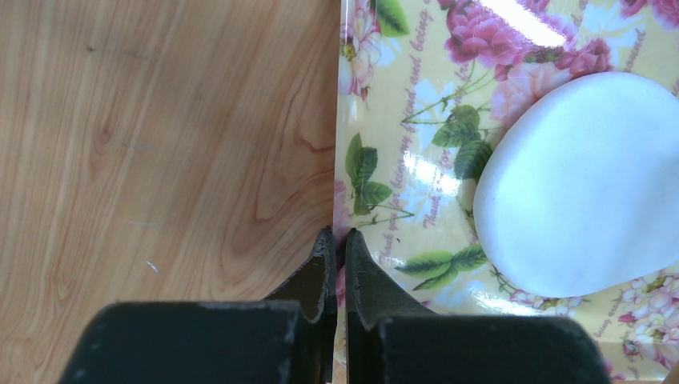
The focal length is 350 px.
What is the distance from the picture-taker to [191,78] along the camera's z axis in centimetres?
12.6

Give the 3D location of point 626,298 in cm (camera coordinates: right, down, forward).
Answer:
(14.0, 5.1, 17.0)

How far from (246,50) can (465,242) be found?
119 millimetres

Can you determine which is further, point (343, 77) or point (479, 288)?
point (479, 288)

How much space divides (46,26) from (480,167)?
165 mm

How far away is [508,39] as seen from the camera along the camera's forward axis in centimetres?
12.0

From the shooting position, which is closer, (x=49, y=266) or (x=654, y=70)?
(x=654, y=70)

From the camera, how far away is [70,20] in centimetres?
11.7

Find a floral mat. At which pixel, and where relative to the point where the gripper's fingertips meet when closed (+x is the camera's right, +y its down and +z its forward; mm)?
(399, 144), offset (22, -37, -15)

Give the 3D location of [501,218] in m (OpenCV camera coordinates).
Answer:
(0.063, 0.009, 0.139)

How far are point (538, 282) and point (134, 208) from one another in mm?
179

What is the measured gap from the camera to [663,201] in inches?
5.53

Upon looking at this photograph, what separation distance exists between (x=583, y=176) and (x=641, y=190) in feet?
0.089

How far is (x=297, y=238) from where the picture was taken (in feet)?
0.510

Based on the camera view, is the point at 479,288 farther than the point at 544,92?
Yes

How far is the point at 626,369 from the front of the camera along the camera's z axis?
0.607 feet

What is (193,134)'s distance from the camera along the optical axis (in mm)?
134

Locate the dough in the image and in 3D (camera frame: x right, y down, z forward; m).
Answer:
(584,184), at (0.094, -0.005, 0.135)

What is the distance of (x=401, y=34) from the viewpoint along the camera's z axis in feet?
0.389
